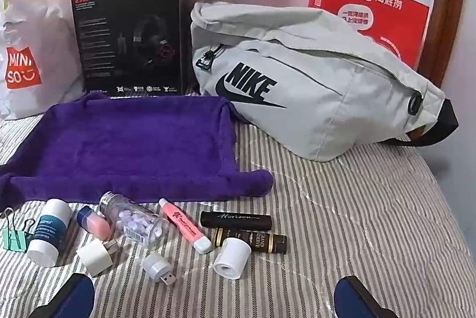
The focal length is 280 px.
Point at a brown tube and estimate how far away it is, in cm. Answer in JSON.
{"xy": [260, 242], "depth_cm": 29.6}
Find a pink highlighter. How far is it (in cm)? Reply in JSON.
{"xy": [202, 244], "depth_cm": 29.3}
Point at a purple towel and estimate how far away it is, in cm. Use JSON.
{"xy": [148, 149], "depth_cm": 41.2}
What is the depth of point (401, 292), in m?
0.257
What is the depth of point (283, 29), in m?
0.381
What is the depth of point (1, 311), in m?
0.227
